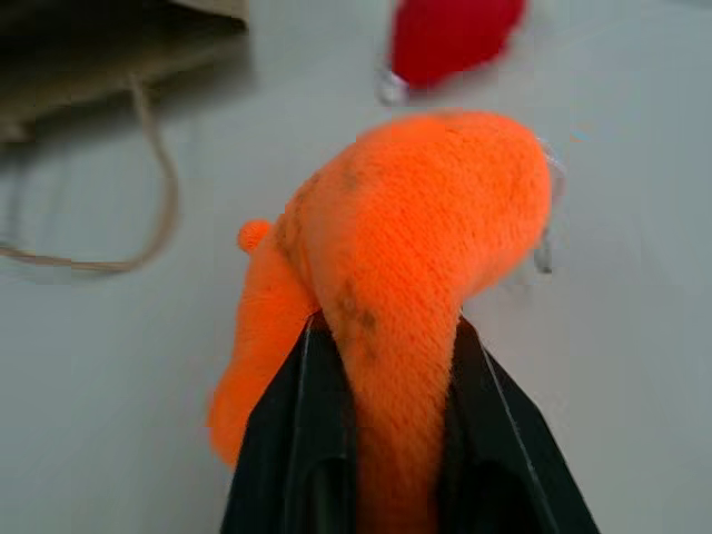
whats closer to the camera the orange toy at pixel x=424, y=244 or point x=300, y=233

orange toy at pixel x=424, y=244

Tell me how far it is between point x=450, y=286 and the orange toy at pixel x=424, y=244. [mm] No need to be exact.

8

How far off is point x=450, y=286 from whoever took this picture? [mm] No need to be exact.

71

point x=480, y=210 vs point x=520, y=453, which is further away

point x=480, y=210

